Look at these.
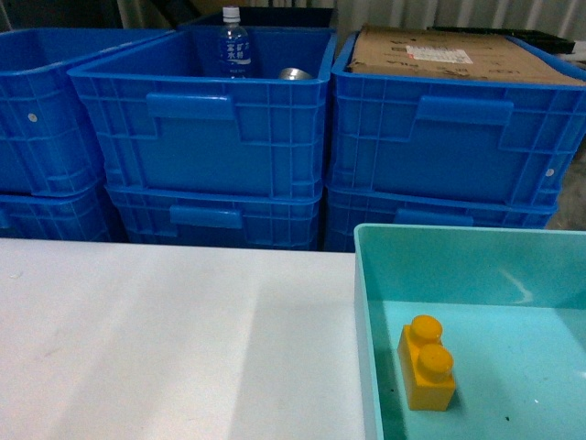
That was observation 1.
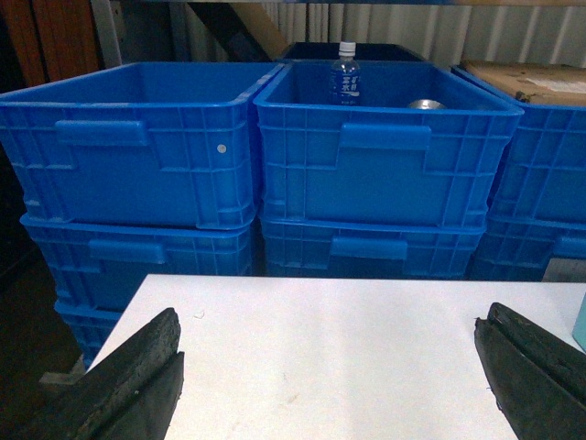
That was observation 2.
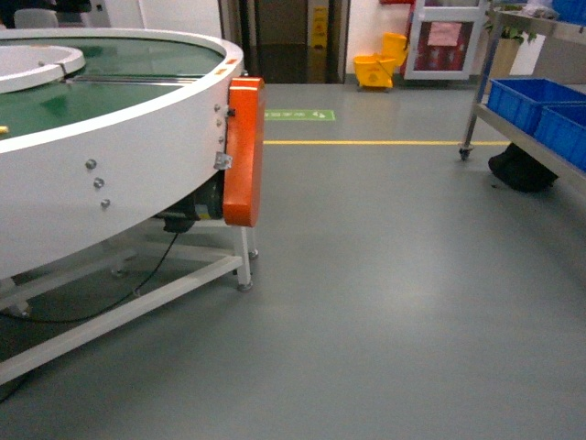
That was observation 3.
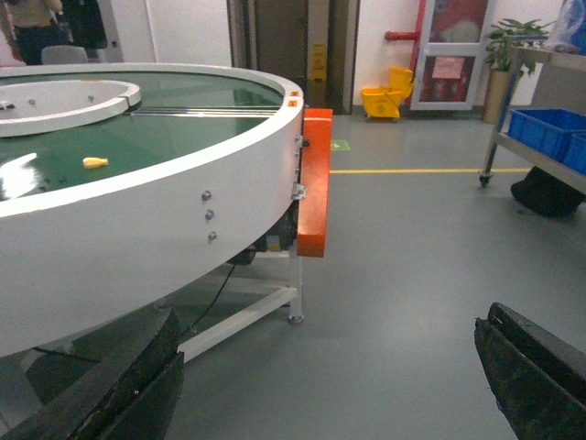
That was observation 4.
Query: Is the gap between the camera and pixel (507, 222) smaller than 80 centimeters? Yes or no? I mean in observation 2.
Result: yes
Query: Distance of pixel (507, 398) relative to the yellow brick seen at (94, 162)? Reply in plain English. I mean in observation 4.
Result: Close to 86.5 centimeters.
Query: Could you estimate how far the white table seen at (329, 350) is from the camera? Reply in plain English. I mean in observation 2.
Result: Approximately 38.7 centimeters.
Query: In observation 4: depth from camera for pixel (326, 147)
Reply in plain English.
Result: Depth: 104.9 centimeters.
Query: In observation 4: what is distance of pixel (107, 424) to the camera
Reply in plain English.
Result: 7.0 centimeters from the camera.
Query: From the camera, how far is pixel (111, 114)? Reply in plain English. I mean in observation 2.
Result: 41.0 centimeters from the camera.
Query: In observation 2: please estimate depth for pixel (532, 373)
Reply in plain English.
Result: It's about 8.3 centimeters away.
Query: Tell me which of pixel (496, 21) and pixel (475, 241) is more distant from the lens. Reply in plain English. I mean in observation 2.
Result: Pixel (496, 21), by depth.
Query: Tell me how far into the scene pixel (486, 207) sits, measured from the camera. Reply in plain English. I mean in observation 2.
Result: Depth: 48.7 centimeters.
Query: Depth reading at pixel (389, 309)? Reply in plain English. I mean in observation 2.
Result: The depth is 43.8 centimeters.
